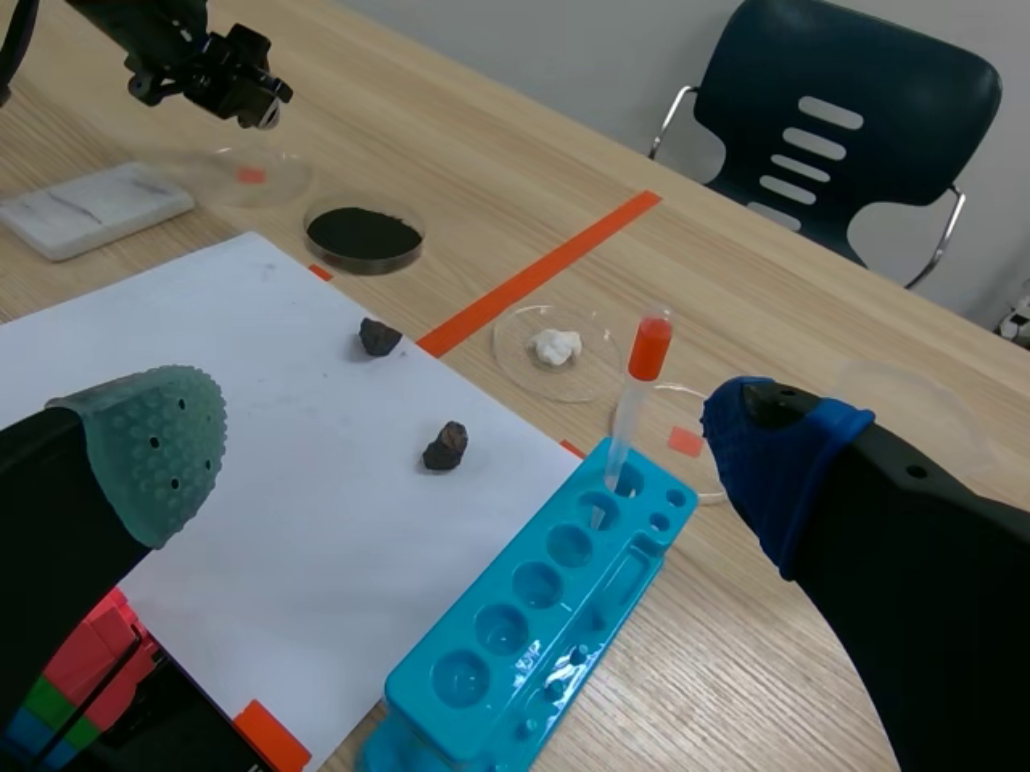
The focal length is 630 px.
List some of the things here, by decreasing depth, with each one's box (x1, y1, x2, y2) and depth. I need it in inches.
1. dark blue chair: [649, 0, 1001, 288]; 38.4 in
2. clear petri dish: [140, 146, 314, 207]; 20.0 in
3. clear petri dish: [304, 191, 426, 275]; 18.7 in
4. black powder: [307, 207, 423, 261]; 18.7 in
5. clear petri dish: [830, 360, 996, 478]; 18.2 in
6. clear petri dish: [492, 304, 623, 404]; 16.9 in
7. white powder chunk: [529, 328, 583, 367]; 16.5 in
8. clear petri dish: [634, 381, 726, 505]; 15.9 in
9. dark rock: [359, 318, 402, 357]; 15.4 in
10. dark rock: [422, 421, 468, 471]; 13.4 in
11. white paper sheet: [0, 235, 578, 770]; 13.0 in
12. blue test tube rack: [359, 439, 697, 772]; 8.2 in

